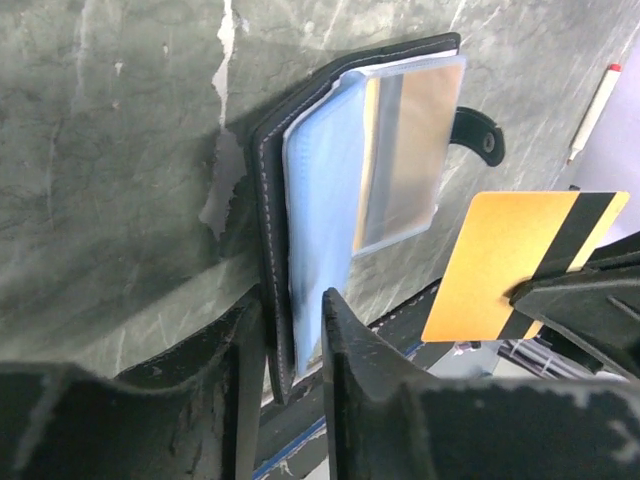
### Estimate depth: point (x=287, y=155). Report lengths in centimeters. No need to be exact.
11 centimeters

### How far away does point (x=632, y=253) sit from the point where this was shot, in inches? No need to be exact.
7 inches

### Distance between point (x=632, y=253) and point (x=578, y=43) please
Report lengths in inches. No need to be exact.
11 inches

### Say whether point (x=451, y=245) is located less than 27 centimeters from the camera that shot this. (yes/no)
no

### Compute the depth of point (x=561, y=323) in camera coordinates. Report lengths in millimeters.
180 millimeters

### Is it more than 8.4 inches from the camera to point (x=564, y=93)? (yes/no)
yes

